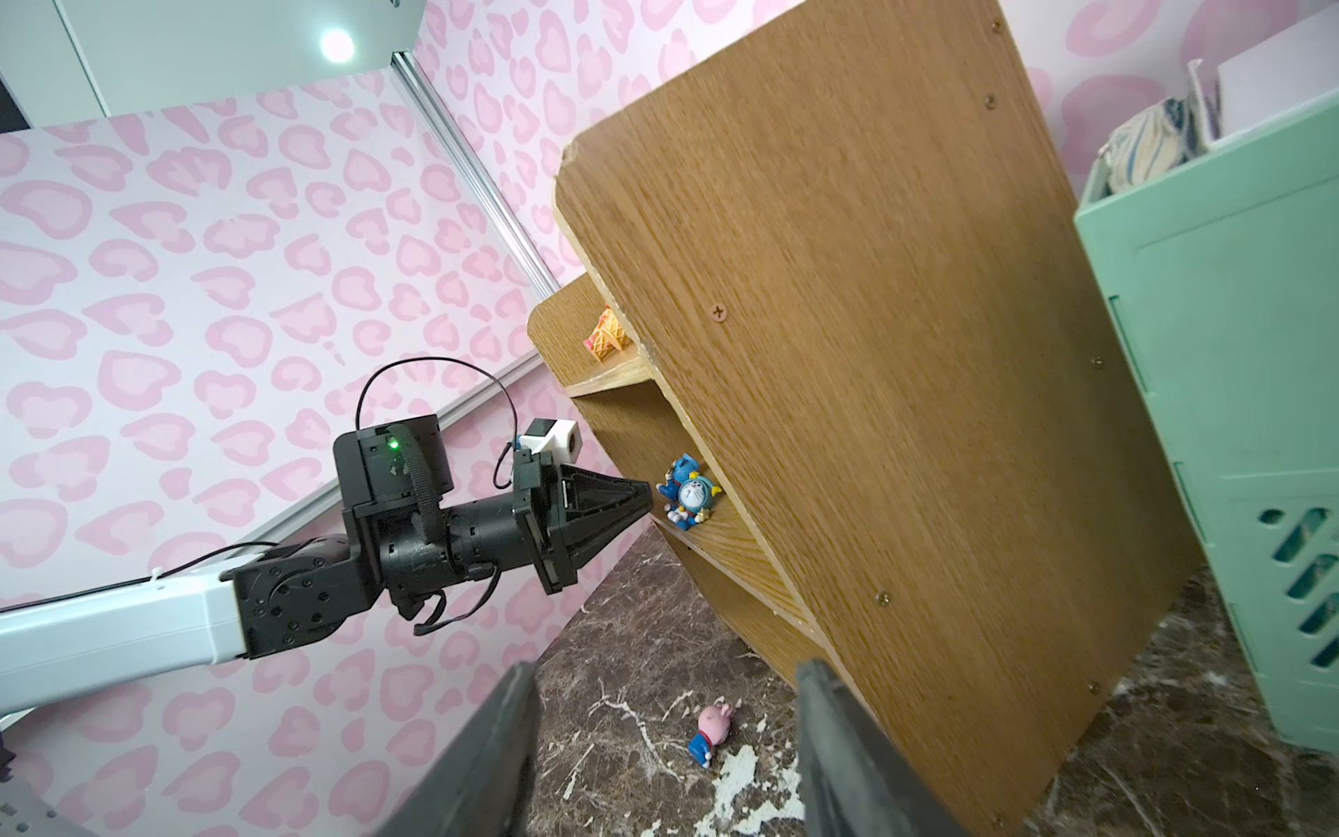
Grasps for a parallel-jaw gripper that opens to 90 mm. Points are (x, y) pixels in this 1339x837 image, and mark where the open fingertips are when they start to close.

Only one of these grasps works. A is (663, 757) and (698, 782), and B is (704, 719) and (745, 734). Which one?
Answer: B

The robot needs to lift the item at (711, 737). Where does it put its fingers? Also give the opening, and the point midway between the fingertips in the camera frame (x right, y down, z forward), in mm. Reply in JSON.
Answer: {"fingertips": [[681, 769], [752, 709]], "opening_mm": 81, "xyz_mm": [48, 271, 427]}

